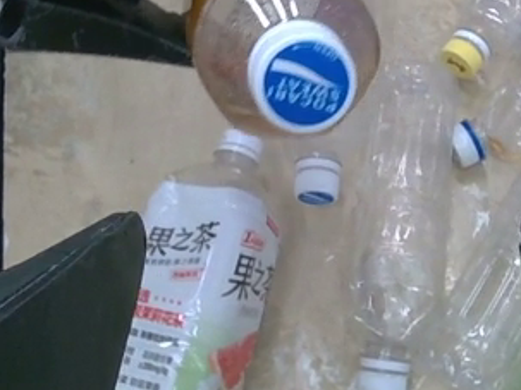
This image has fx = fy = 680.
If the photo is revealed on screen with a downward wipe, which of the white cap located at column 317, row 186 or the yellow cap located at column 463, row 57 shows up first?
the yellow cap

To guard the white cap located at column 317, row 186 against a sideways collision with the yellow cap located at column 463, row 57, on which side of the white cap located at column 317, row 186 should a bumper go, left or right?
right

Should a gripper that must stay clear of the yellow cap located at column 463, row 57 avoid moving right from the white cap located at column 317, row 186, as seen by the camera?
yes

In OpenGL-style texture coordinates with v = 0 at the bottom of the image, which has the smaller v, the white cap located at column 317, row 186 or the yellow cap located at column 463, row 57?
the white cap

